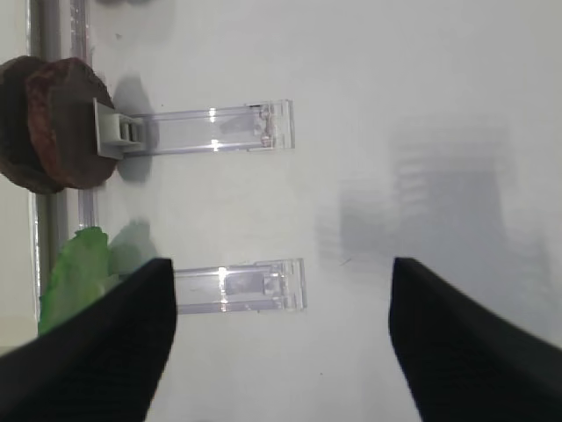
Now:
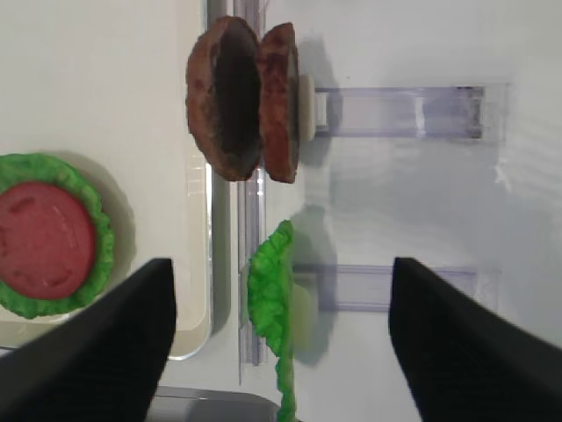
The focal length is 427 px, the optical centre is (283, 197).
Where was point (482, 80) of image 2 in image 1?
[271, 99]
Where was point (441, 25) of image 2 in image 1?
[230, 57]
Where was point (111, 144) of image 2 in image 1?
out of view
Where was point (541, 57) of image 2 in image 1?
[313, 77]
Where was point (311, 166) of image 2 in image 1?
[135, 182]
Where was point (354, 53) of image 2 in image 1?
[164, 84]
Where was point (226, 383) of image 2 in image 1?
hidden
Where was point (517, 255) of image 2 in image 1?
[317, 247]
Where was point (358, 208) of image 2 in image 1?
[179, 217]
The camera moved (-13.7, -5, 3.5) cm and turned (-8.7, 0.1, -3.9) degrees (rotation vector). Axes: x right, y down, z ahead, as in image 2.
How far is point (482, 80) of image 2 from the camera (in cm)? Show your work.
Same point in image 1: (271, 99)
Lens distortion: small
Corrected for the turn = (271, 99) rotated by (8.7, -0.1, 3.9) degrees = (279, 27)
Parallax in x = 279 - 482 = -203 px
Pixels from centre = 279 - 283 = -4 px
Depth = (focal length * move right - pixels from centre * move ahead) / parallax = (427 * (-13.7) - (-4) * 3.5) / (-203) = (-5849.9 - (-14)) / (-203) = -5835.9 / (-203) = 28.7 cm
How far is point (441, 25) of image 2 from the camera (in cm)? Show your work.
Same point in image 1: (230, 57)
Lens distortion: small
Corrected for the turn = (230, 57) rotated by (8.7, -0.1, 3.9) degrees = (238, -23)
Parallax in x = 238 - 441 = -203 px
Pixels from centre = 238 - 283 = -45 px
Depth = (focal length * move right - pixels from centre * move ahead) / parallax = (427 * (-13.7) - (-45) * 3.5) / (-203) = (-5849.9 - (-157.5)) / (-203) = -5692.4 / (-203) = 28.0 cm
